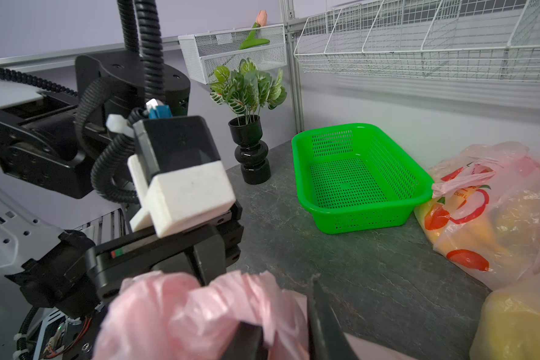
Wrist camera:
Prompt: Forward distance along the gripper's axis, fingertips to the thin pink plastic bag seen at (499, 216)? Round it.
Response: Approximately 19 centimeters

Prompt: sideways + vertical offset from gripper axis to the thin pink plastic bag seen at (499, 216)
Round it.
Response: 31 centimeters right, 9 centimeters down

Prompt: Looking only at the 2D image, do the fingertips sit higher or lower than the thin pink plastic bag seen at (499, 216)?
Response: Lower

